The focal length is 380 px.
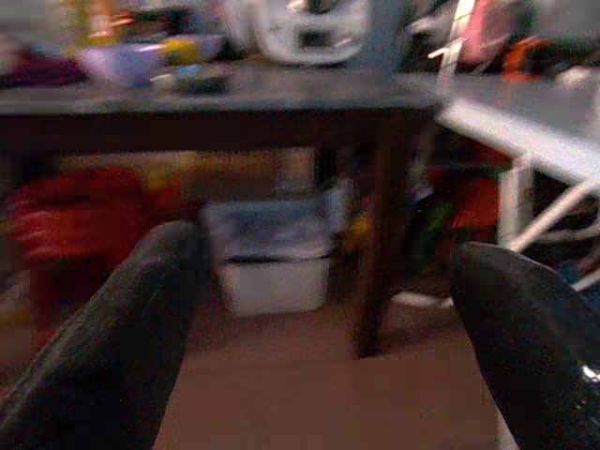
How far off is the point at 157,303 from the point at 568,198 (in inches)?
30.61

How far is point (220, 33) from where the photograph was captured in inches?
43.79

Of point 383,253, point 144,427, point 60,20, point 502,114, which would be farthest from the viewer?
point 60,20

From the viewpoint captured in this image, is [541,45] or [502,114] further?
[541,45]

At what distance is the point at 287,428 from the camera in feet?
2.860

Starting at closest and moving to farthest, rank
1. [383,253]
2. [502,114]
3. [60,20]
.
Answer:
[502,114] → [383,253] → [60,20]

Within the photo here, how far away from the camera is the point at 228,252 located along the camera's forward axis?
1.037 metres

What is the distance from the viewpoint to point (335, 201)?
3.805ft

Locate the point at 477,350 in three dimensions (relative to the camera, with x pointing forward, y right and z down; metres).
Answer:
(0.087, 0.039, 0.029)

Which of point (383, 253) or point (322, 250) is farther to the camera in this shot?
point (322, 250)

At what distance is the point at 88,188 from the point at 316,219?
2.066ft

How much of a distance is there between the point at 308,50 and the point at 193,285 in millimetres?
972

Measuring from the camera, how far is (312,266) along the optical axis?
3.544 feet

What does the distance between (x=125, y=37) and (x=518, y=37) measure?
102.7 cm

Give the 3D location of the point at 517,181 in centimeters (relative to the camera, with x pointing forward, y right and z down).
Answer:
(83.8, 46.9, -9.7)

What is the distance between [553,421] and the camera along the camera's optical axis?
6.3 cm

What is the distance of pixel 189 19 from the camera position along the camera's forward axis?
3.572 ft

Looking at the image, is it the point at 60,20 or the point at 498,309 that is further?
the point at 60,20

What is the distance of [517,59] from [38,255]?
1234 mm

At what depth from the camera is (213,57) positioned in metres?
1.059

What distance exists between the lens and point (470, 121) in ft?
2.113

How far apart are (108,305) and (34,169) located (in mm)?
1118

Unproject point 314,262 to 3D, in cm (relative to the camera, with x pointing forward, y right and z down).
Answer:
(107.0, 2.3, 10.4)
